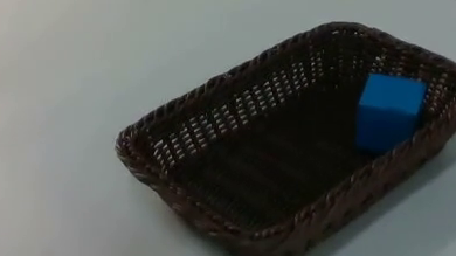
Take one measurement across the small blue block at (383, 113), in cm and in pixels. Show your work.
Real span: about 5.2 cm
Edges: (358, 107), (417, 122)
Span in the image = sqrt((417 - 358)^2 + (122 - 107)^2) = 61 px
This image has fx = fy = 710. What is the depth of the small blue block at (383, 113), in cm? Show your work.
Depth = focal length * real span / span in the image = 710 * 5.2 / 61 = 60.5 cm
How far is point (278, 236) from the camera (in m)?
0.507
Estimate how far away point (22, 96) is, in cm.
78.4
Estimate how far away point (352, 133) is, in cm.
68.6
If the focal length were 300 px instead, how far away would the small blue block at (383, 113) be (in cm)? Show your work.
Depth = focal length * real span / span in the image = 300 * 5.2 / 61 = 25.6 cm
